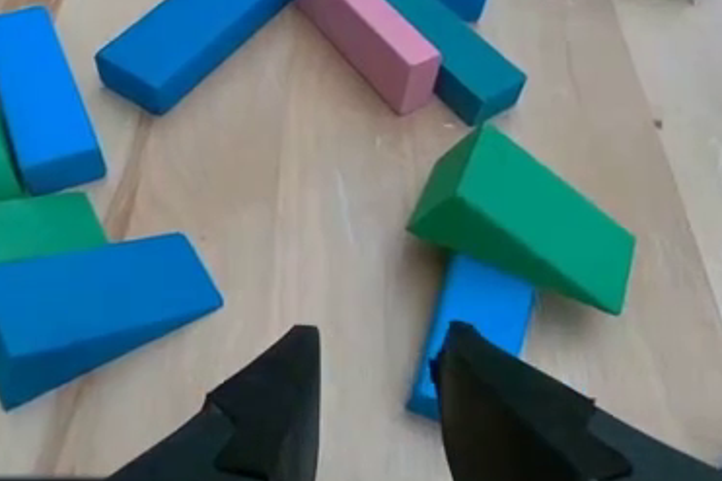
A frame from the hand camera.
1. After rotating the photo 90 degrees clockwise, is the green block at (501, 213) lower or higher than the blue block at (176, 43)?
lower
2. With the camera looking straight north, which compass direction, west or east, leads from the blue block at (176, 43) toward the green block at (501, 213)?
east
